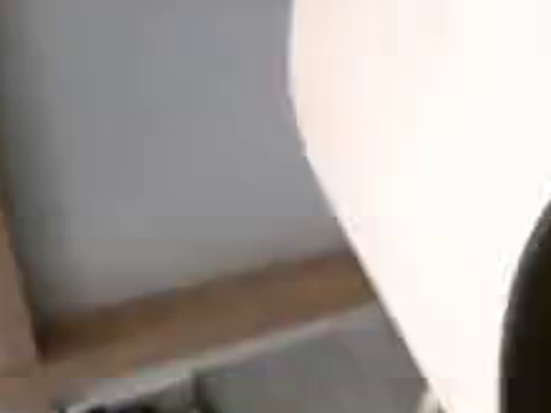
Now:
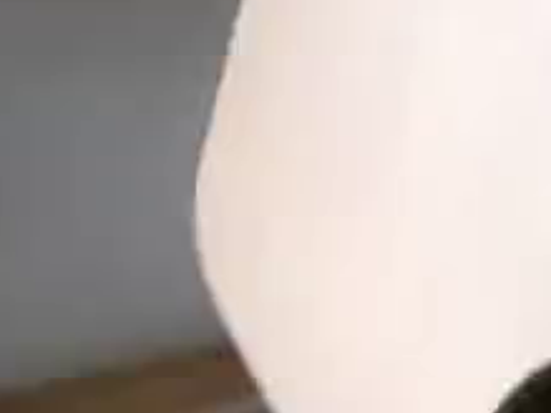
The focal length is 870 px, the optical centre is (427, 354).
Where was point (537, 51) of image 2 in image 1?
out of view
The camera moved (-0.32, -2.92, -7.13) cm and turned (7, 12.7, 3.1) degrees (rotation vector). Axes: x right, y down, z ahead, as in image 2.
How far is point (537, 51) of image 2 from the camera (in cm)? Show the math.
Same point in image 1: out of view, so can't triangulate
Depth ≈ 26.4 cm
